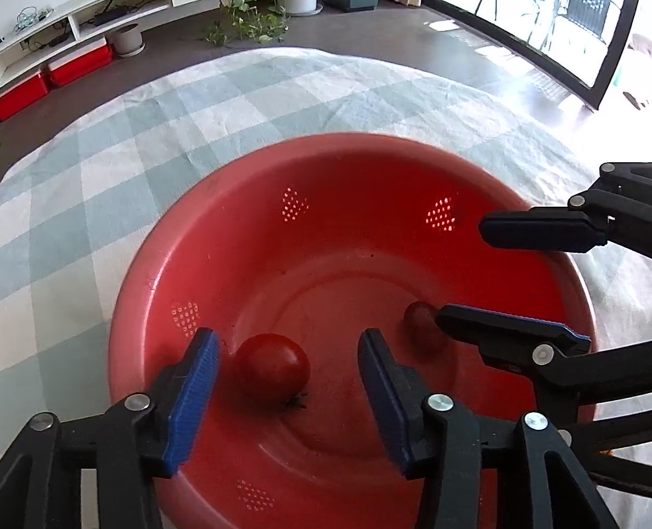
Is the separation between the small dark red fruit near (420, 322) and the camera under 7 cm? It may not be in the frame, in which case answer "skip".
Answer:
no
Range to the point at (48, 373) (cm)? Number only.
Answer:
14
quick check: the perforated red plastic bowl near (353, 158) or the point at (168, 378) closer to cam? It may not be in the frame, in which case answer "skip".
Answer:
point at (168, 378)
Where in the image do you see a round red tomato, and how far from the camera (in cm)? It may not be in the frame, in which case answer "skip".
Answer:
(272, 367), 13 cm
